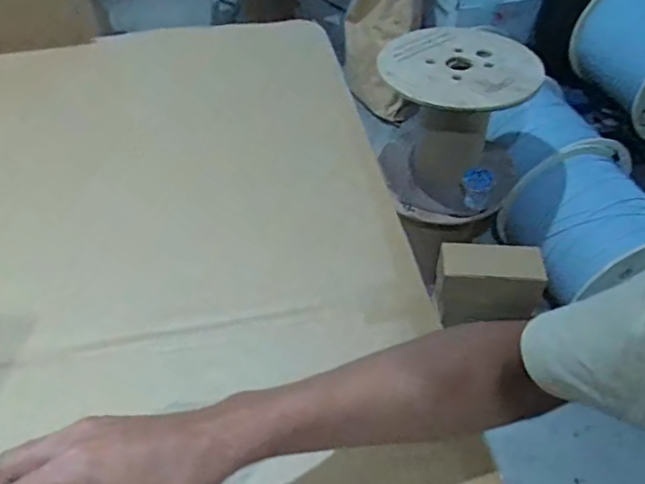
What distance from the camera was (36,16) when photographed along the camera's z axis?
96.1 cm

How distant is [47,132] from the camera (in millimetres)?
712

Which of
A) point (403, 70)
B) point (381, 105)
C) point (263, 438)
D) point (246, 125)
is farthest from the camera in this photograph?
point (381, 105)

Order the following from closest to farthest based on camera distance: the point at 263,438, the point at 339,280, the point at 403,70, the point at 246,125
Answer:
the point at 263,438, the point at 339,280, the point at 246,125, the point at 403,70

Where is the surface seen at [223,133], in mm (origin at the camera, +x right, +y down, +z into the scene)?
(-131, -143, 717)

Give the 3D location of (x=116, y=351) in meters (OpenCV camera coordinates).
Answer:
(-0.193, 0.103, 0.507)

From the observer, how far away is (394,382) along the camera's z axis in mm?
378

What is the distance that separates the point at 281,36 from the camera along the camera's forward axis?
969 millimetres

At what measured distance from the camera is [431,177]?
1295 mm

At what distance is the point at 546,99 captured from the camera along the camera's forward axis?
148.5 centimetres

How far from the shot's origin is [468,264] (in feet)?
3.740

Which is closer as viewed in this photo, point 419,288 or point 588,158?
point 419,288

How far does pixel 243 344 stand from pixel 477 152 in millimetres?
926

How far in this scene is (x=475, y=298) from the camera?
1203 millimetres

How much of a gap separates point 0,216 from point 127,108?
203 mm

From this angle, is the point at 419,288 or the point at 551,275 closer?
the point at 419,288

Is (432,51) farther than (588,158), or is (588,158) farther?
(588,158)

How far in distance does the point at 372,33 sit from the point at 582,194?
998mm

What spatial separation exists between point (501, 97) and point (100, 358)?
90.2cm

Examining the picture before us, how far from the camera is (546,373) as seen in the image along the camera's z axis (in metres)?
0.373

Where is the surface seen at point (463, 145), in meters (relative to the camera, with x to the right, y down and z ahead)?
(0.324, -0.221, 1.246)

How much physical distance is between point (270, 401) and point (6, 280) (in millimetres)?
370

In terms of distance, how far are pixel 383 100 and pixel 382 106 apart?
0.94 inches
